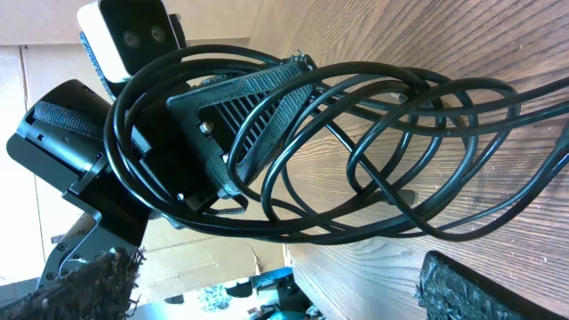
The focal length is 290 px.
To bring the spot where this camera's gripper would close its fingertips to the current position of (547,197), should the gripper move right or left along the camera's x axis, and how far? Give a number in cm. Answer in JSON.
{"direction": "right", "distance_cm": 17.8}

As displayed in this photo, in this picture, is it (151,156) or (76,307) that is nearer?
(76,307)

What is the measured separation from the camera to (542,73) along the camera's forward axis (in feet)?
0.60

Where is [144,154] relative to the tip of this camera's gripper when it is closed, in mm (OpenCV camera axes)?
(-71, -37, 53)

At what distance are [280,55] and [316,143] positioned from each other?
24.5cm

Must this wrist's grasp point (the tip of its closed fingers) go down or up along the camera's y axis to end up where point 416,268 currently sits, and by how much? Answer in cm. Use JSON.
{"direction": "down", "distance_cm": 9.4}

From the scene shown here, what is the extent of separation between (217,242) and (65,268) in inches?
28.89

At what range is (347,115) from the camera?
1.394ft

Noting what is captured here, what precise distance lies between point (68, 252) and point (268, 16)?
0.65 meters

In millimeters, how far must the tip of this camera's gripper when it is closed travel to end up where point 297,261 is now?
841

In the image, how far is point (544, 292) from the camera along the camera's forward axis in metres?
0.21

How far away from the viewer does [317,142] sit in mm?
550

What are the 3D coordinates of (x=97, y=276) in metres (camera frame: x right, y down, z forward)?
(-0.047, 0.030, 0.073)

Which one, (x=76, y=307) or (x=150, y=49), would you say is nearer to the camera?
(x=76, y=307)

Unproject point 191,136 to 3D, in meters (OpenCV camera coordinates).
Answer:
(-0.049, -0.012, 0.158)

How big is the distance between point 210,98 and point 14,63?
1009 mm

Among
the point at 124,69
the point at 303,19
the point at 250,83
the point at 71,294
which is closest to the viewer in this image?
the point at 71,294

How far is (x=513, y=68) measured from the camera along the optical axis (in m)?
0.20

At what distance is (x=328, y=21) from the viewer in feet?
1.40

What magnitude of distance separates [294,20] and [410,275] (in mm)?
468

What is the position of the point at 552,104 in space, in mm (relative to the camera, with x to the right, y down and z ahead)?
(170, -34, 179)

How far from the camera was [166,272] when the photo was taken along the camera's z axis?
2.853 ft

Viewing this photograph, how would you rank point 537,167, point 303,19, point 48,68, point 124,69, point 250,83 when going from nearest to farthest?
1. point 250,83
2. point 124,69
3. point 537,167
4. point 303,19
5. point 48,68

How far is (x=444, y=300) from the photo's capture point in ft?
0.27

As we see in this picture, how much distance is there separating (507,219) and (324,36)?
1.155ft

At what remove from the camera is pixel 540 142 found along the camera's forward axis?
18.9 centimetres
